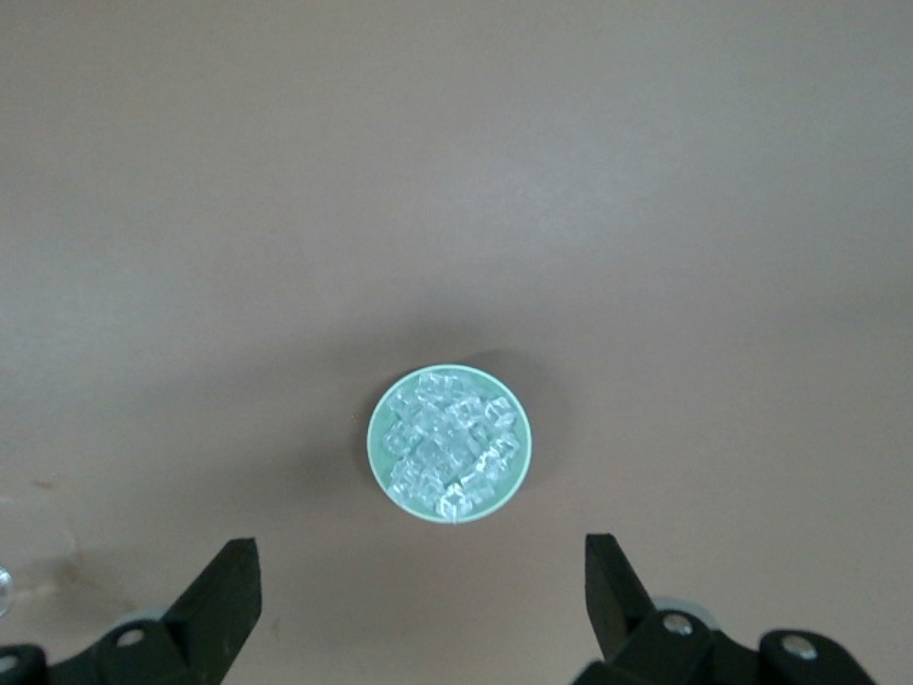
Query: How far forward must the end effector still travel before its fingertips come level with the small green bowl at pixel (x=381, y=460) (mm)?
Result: 292
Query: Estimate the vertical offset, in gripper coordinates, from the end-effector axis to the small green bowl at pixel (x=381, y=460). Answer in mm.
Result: down by 71
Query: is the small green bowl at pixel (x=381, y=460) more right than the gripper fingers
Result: No.
